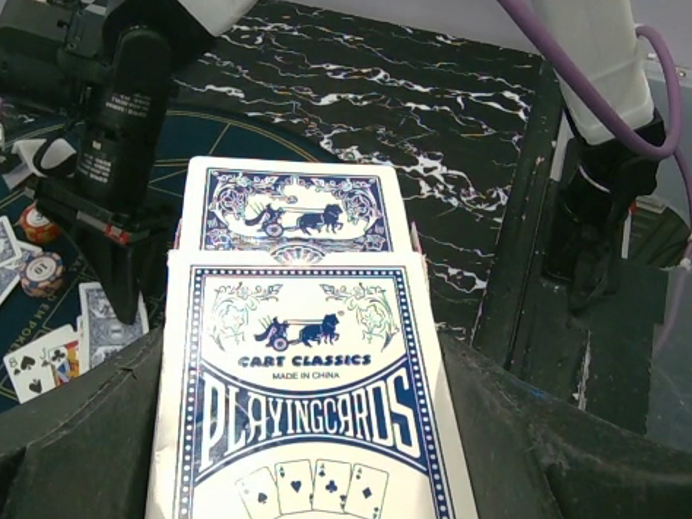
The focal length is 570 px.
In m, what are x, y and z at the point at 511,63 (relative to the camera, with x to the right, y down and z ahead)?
(0.214, -0.254, 0.759)

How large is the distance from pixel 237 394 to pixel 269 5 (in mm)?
819

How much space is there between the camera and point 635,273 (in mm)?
577

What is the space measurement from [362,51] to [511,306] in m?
0.405

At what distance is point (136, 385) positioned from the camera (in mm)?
105

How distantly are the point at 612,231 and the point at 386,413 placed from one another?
0.559m

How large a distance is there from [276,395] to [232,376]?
17 millimetres

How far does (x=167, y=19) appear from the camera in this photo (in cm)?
35.5

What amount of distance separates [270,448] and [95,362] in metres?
0.440

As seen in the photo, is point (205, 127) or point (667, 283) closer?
point (667, 283)

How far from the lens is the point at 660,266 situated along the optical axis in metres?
0.583

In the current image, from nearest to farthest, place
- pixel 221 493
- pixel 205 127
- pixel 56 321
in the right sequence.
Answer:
pixel 221 493, pixel 56 321, pixel 205 127

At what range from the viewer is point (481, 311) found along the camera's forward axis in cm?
54.7

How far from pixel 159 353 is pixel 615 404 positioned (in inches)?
18.57

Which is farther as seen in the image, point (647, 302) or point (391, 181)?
point (647, 302)

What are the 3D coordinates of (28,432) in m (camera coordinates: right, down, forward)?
(-0.044, 0.024, 0.076)

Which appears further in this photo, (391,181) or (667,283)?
(667,283)

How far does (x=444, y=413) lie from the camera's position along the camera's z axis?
123 millimetres

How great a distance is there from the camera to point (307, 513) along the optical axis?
10.5 cm

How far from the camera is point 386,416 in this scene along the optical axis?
0.090 metres

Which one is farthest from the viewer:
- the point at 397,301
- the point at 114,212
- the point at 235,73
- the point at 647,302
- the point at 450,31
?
the point at 450,31

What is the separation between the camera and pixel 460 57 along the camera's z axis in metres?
0.762

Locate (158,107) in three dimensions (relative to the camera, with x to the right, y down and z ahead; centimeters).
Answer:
(-13.5, -10.9, 40.5)
